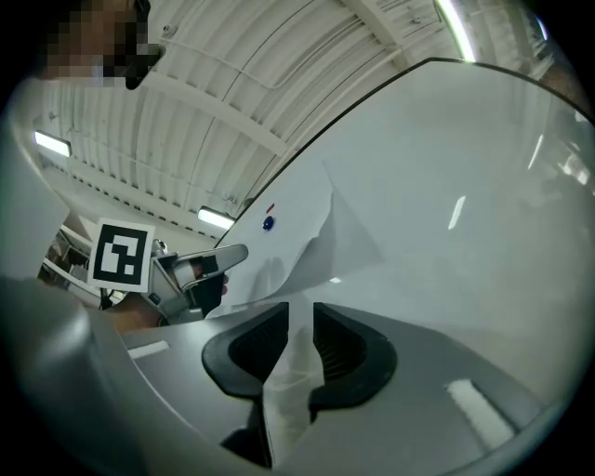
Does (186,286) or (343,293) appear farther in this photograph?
(186,286)

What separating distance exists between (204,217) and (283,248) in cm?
157.3

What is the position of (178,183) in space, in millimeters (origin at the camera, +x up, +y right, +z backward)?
(664, -1572, -1442)

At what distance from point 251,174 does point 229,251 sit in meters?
1.64

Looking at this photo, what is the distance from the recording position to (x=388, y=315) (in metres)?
0.08

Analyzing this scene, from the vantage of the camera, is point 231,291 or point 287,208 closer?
point 287,208

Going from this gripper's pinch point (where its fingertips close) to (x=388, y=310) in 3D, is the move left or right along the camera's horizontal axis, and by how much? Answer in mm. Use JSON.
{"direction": "right", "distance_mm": 68}

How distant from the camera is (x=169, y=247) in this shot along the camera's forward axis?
1.83 meters

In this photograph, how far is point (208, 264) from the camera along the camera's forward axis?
151mm

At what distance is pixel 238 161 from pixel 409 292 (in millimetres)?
1756

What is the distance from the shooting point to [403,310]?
0.07m

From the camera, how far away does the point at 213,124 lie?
3.432 feet

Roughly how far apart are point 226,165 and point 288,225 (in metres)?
1.66

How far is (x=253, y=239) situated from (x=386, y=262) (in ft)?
0.82

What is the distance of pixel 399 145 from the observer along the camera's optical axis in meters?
0.12

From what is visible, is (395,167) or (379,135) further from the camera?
(379,135)

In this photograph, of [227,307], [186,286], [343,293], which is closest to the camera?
[343,293]

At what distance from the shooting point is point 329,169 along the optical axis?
7.50 inches

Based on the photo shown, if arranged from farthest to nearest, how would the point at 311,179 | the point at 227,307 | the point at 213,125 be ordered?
the point at 213,125
the point at 227,307
the point at 311,179

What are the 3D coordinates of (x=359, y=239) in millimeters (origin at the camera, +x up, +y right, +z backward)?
(-4, 54, -118)

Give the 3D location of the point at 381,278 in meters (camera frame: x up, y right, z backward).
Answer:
(-0.033, 0.061, -0.093)

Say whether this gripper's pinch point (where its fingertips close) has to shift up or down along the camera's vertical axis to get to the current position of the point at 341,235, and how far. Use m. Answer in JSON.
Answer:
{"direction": "up", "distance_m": 0.052}

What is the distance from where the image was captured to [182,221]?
193.4 centimetres

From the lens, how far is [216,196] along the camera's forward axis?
5.595 feet

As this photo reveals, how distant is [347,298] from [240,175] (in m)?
1.78

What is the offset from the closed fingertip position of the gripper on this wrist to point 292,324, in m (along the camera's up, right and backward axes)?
(-0.040, 0.001, -0.023)

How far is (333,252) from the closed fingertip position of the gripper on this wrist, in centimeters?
5.9
